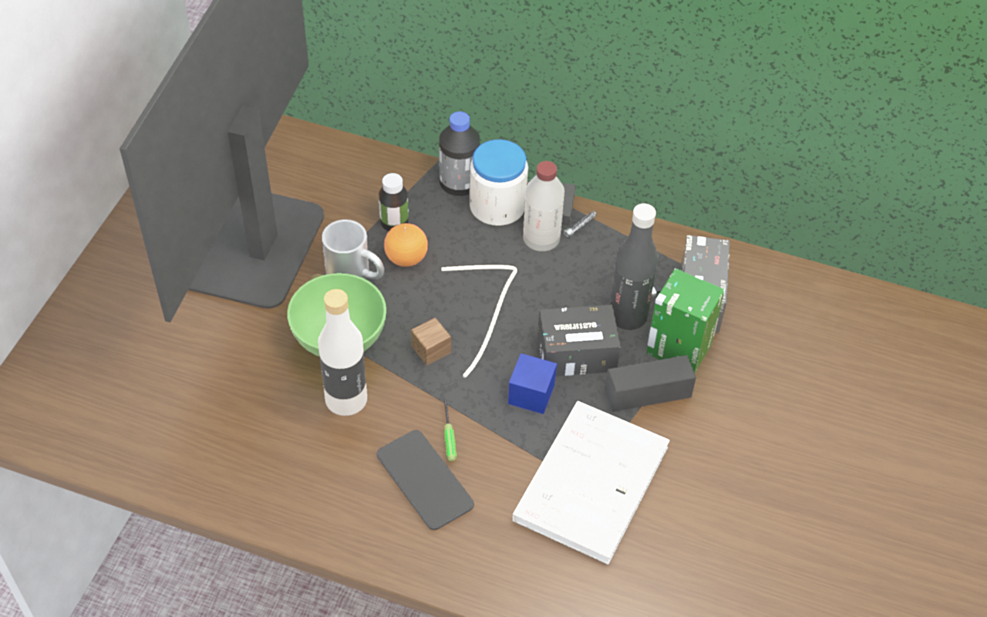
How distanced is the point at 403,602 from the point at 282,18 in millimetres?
869

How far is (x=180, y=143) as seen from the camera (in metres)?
1.797

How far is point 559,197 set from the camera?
211.1 centimetres

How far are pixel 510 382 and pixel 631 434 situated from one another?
7.28 inches

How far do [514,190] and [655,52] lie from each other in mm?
380

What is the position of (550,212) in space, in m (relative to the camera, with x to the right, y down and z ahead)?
(0.087, -0.146, 2.122)

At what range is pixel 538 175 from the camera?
208.6 centimetres

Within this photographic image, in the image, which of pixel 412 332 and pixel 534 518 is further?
pixel 412 332

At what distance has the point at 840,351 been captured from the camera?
2.085 metres

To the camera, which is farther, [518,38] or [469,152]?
[518,38]

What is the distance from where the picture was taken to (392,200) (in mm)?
2155

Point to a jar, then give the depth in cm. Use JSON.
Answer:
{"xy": [498, 182], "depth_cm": 214.3}

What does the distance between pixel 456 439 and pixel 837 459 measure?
1.769 feet

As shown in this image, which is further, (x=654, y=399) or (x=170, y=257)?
(x=654, y=399)

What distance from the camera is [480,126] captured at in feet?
8.559

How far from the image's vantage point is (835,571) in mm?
1858

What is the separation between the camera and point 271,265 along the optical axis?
2.149m

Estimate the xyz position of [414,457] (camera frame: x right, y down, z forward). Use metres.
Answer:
(-0.110, 0.208, 1.943)
